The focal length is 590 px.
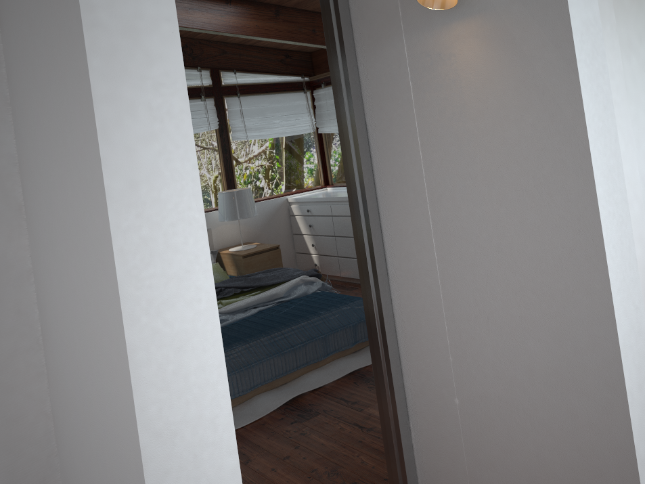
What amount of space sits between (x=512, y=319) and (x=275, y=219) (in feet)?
16.4

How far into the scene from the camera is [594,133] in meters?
1.43

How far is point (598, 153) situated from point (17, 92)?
53.2 inches

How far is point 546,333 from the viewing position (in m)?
1.65

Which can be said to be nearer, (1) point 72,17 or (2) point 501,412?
(1) point 72,17

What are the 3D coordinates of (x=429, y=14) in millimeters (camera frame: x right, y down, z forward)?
(323, -677, 1687)

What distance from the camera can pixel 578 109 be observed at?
4.65 feet

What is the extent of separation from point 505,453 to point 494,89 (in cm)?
107

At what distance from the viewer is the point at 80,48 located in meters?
0.87

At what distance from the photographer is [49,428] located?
140cm

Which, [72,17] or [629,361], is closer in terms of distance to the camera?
[72,17]

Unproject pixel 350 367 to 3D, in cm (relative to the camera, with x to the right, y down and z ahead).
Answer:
(18, 77, 392)

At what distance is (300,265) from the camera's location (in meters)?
6.75

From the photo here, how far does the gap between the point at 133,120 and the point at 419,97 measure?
1.10 metres

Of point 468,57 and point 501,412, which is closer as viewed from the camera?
point 468,57

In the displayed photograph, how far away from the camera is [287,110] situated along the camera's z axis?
267 inches

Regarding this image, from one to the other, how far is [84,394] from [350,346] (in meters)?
3.04

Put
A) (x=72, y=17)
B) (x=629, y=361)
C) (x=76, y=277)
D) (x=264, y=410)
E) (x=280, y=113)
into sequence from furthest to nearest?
(x=280, y=113), (x=264, y=410), (x=629, y=361), (x=76, y=277), (x=72, y=17)

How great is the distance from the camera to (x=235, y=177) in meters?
6.43

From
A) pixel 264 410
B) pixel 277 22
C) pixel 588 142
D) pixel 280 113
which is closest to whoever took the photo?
pixel 588 142

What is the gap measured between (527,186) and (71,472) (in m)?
1.26

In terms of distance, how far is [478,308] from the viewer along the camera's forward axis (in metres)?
1.81

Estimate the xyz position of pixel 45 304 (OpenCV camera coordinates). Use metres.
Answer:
(-0.58, 0.13, 1.30)
